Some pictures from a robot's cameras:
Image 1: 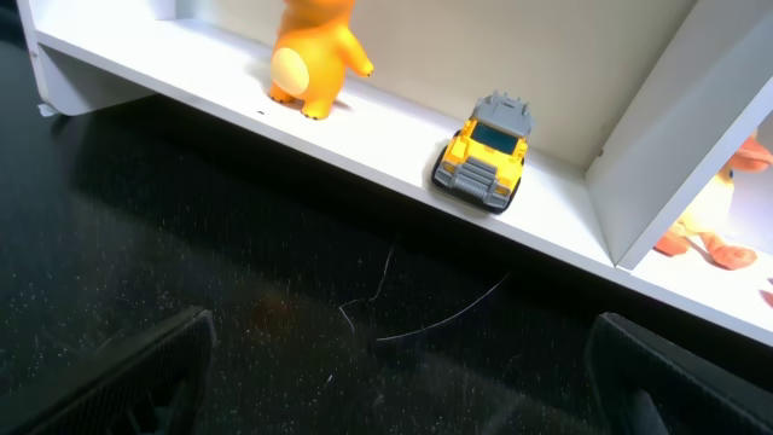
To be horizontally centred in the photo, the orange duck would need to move left.
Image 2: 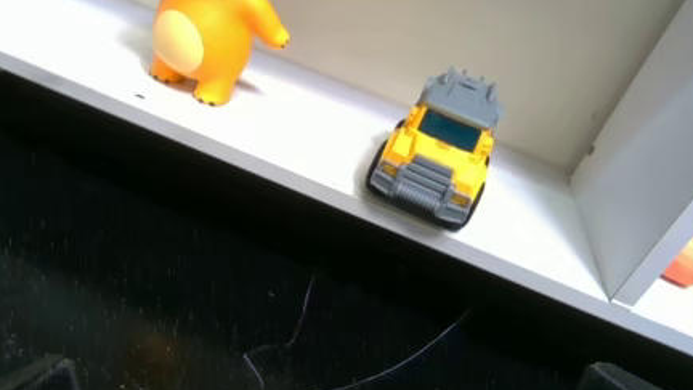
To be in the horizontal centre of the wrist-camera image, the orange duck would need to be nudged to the right.
